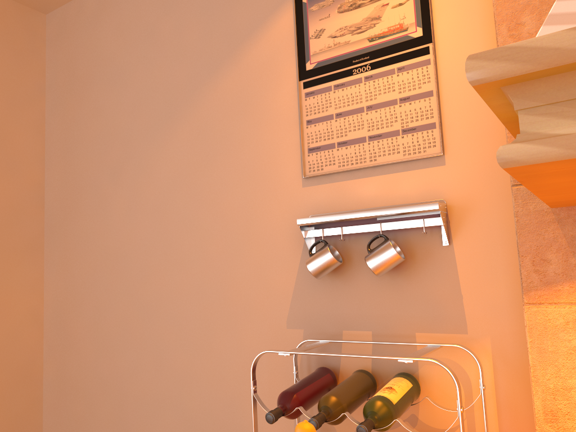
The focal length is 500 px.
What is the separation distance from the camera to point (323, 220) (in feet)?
4.51

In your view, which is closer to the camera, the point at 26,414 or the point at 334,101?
the point at 334,101

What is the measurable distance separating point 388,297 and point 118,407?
46.2 inches

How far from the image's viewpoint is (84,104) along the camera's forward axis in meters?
2.13

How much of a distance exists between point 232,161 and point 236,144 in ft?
0.19

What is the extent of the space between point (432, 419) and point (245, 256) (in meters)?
0.72

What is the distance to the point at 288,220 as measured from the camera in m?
1.52

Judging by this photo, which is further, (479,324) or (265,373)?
(265,373)

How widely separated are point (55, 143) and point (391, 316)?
5.57 feet

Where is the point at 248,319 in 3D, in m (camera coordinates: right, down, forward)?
(-0.13, 0.33, 1.58)

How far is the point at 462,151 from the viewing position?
4.10ft

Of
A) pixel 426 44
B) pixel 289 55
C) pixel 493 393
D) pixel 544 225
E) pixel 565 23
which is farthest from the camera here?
pixel 289 55

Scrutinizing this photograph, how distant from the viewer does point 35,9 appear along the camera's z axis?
7.53 feet

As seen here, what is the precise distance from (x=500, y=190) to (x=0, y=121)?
1.98 metres

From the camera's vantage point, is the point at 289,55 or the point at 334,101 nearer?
the point at 334,101

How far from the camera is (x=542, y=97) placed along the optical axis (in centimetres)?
56

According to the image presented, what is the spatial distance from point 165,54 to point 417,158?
42.7 inches

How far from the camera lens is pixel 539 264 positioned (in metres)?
1.01

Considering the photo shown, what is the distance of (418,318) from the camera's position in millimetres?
1283

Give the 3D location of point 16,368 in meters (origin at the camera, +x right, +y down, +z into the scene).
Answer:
(-1.12, 0.63, 2.06)

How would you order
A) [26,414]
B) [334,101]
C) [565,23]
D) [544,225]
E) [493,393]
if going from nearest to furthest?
1. [565,23]
2. [544,225]
3. [493,393]
4. [334,101]
5. [26,414]

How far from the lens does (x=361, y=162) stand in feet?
4.58

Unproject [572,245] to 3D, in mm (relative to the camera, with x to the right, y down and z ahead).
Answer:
(556, 58, 976)
